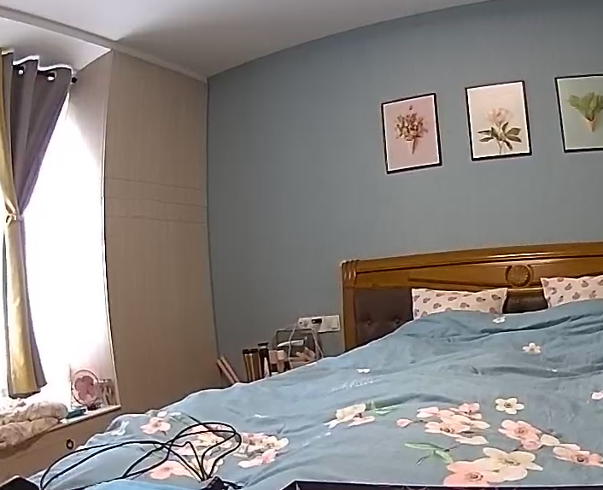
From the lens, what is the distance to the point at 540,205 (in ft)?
7.50

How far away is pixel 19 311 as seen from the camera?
2405mm

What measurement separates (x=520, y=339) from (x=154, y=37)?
2485 mm

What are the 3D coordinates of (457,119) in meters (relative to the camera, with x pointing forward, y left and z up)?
(2.533, -0.744, 0.654)

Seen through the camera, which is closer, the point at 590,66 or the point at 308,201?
the point at 590,66

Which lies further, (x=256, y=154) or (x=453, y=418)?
(x=256, y=154)

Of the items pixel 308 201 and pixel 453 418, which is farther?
pixel 308 201

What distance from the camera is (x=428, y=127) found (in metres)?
2.61

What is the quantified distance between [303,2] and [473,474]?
2570mm

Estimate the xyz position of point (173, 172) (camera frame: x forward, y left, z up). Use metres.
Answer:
(3.095, 0.778, 0.458)

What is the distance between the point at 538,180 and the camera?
2299mm

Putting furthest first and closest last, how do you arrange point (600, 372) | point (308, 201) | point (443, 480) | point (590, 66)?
point (308, 201) > point (590, 66) > point (600, 372) > point (443, 480)

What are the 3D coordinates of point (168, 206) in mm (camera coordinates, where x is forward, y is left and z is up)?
(3040, 788, 252)

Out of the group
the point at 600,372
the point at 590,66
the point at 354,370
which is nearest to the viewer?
the point at 600,372

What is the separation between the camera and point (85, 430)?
2307mm

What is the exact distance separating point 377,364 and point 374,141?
140.8 centimetres

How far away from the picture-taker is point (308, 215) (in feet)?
9.65

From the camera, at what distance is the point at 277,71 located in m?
3.14

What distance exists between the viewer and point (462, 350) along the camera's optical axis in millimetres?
1701

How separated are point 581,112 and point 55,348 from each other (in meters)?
2.90

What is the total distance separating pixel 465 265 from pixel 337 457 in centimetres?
182.2

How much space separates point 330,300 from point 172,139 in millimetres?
1387

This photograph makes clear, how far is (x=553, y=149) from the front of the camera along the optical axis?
7.452ft
